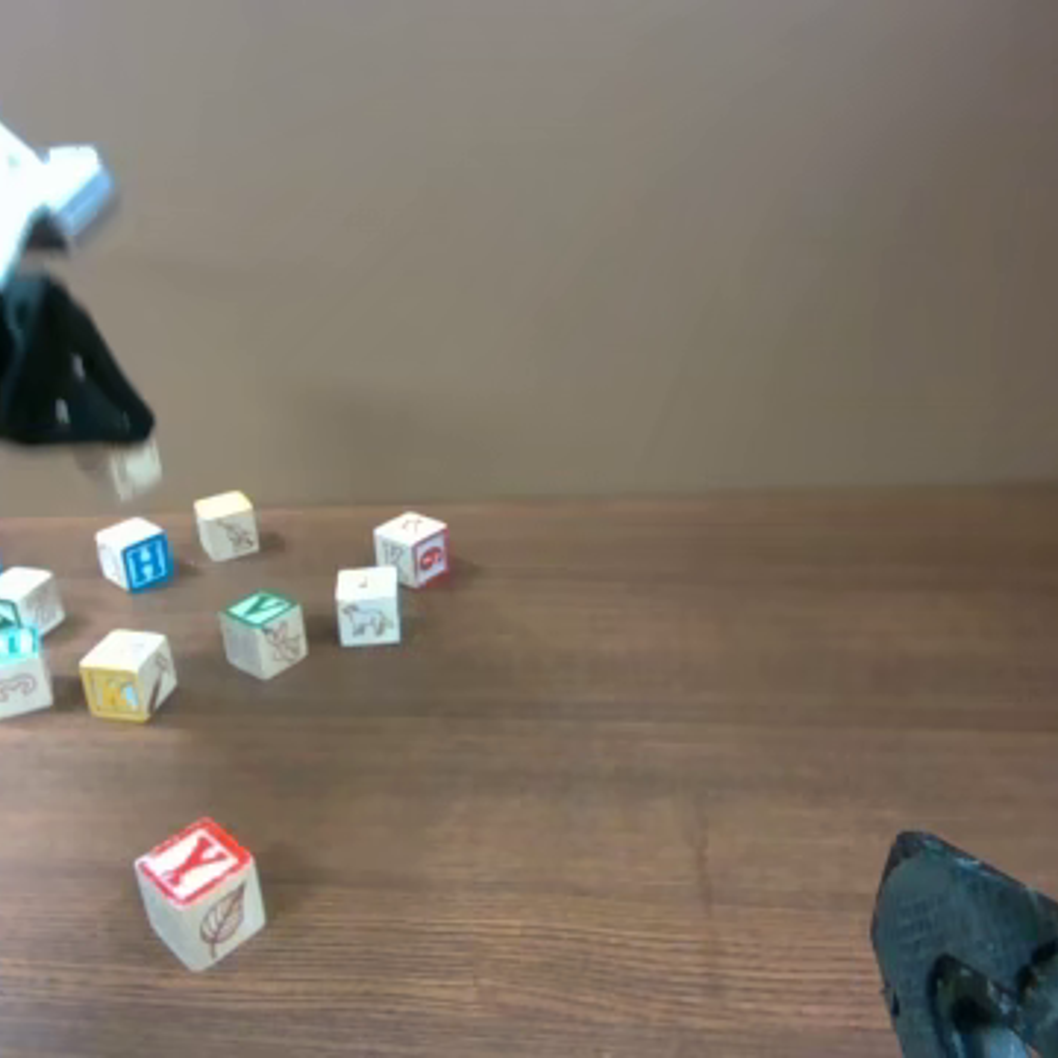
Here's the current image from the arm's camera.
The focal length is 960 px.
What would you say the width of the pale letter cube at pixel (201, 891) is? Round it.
4 cm.
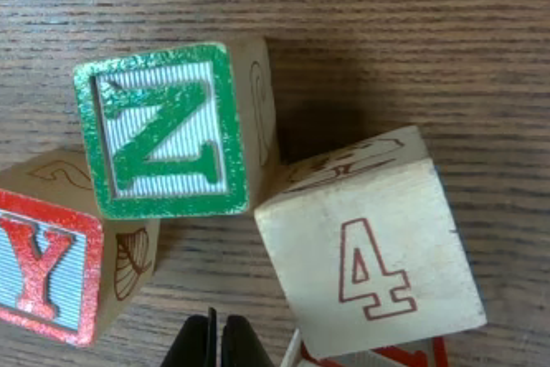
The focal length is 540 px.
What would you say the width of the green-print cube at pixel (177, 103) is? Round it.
4 cm.
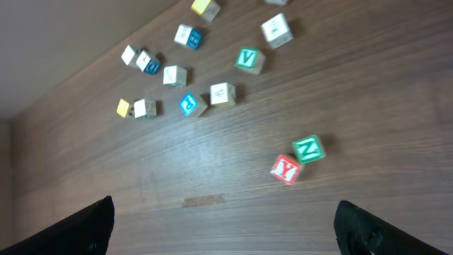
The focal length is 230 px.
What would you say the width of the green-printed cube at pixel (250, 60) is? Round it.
4 cm.
